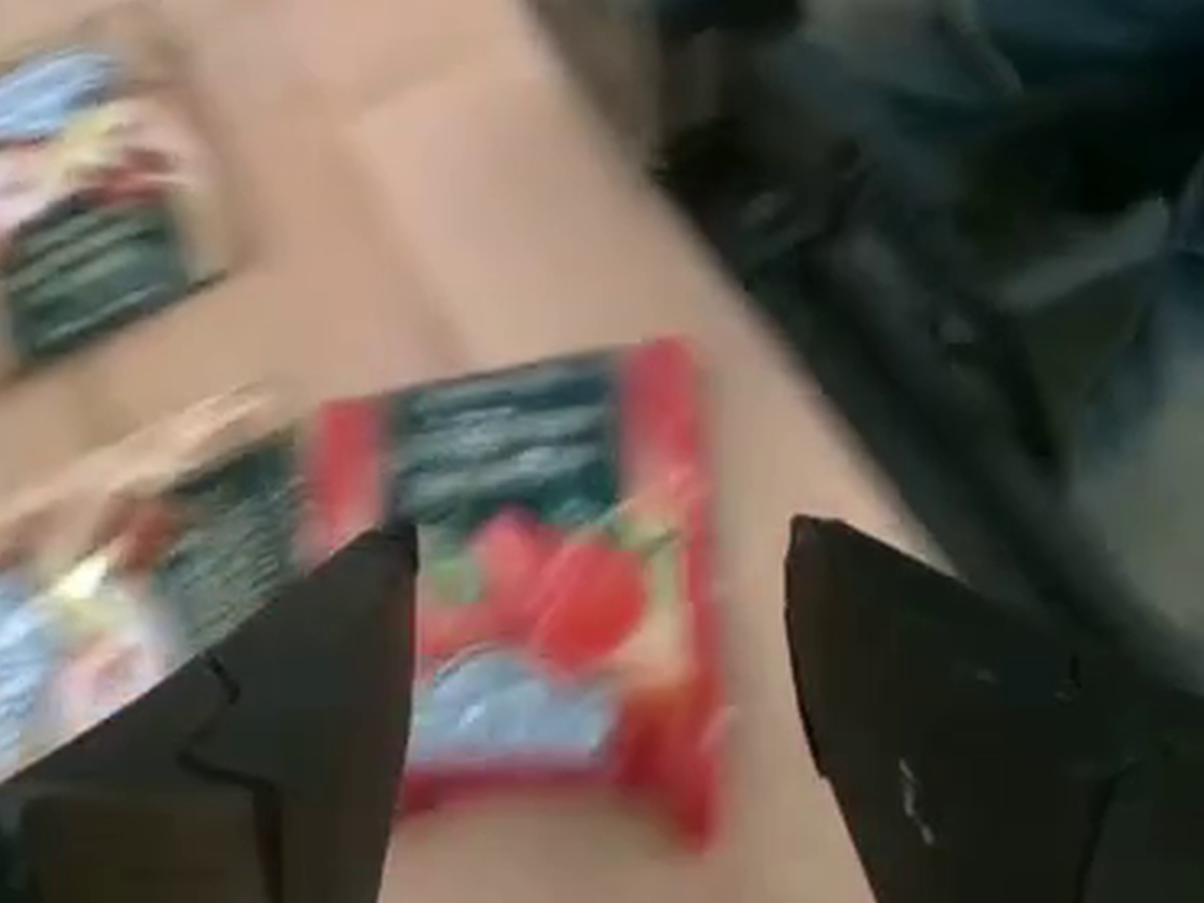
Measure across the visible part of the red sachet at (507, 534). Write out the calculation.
Physical span ≈ 6.7 cm
Endpoints: (494, 371), (529, 790)
Span in the image = √((529 - 494)² + (790 - 371)²) = 420 px
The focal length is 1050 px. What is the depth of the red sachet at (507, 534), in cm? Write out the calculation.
Distance from the camera = focal length · physical span / span in the image = 1050 · 6.7 / 420 = 16.8 cm
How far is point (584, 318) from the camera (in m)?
0.184
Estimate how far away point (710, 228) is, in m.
0.183
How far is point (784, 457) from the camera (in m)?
0.165
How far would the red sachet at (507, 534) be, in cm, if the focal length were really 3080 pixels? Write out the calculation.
Distance from the camera = focal length · physical span / span in the image = 3080 · 6.7 / 420 = 49.1 cm
